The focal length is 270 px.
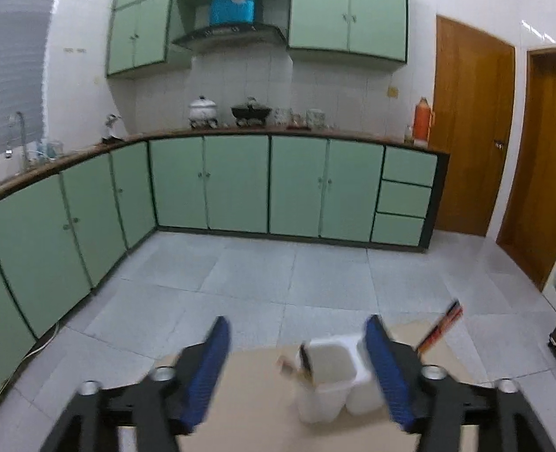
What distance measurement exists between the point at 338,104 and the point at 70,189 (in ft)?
6.432

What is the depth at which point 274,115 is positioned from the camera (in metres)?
1.920

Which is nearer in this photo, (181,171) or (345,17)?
(345,17)

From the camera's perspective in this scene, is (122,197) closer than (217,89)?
Yes

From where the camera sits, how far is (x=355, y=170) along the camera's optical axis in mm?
1677

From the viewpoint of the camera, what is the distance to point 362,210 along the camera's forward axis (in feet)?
5.839

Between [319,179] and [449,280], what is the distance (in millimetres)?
1109

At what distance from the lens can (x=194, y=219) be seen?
6.613ft

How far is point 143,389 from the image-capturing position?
0.070 m

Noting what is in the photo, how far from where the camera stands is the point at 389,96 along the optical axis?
1.897 meters

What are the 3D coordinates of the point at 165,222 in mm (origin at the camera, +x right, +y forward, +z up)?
(-911, 2069, 41)

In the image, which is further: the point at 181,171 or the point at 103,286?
the point at 181,171

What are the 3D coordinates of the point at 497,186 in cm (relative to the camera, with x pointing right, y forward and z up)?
(209.8, 196.3, 44.2)

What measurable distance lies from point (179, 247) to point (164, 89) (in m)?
1.498

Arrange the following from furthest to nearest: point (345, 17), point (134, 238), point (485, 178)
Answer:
point (485, 178) → point (134, 238) → point (345, 17)

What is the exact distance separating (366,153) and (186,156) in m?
1.230

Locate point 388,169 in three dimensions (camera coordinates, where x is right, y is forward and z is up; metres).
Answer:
(0.708, 1.629, 0.378)

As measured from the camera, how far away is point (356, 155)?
5.358ft

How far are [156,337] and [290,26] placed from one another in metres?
1.955

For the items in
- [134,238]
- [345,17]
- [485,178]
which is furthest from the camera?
[485,178]

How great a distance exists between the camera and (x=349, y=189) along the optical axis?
1.735 metres

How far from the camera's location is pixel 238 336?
1135 mm

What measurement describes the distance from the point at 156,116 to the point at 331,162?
1.735m
